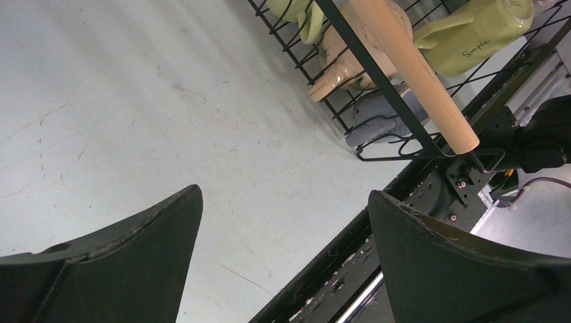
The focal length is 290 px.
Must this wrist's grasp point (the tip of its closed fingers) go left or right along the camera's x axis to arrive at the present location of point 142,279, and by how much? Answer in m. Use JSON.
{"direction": "left", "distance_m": 0.044}

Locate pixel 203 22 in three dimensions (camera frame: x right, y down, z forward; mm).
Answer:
(-103, -172, 353)

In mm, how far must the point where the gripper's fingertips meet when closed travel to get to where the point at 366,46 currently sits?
166

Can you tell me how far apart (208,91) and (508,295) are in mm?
340

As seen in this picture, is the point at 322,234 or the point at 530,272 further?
the point at 322,234

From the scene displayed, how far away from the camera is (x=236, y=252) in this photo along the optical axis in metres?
0.339

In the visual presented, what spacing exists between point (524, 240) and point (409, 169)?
0.262 m

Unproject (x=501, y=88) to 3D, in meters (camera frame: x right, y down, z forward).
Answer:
(0.390, -0.135, 0.519)

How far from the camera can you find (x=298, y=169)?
14.78 inches

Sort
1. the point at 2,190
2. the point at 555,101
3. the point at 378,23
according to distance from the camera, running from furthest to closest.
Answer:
1. the point at 555,101
2. the point at 2,190
3. the point at 378,23

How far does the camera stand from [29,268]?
0.167ft

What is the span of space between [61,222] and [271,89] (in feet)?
0.888

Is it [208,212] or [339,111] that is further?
[339,111]

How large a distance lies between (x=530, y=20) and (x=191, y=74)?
0.413 meters

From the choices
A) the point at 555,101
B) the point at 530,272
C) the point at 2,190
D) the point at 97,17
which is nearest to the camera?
the point at 530,272

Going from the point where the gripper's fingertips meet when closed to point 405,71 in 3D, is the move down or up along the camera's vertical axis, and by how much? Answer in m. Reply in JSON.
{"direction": "up", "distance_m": 0.082}

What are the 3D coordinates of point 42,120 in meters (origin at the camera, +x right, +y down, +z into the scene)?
(-0.246, -0.042, 0.288)

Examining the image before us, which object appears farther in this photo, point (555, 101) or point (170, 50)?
point (555, 101)

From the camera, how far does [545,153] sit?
1.187ft

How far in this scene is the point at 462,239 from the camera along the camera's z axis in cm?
8.3

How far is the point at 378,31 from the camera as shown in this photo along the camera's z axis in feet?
0.653

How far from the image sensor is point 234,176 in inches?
13.66

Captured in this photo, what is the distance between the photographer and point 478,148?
18.10 inches

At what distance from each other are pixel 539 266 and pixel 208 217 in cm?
31.6

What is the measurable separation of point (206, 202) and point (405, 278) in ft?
0.875

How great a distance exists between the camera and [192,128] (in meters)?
0.336

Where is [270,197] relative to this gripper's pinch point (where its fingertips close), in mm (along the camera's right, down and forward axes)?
(-19, 25, 210)
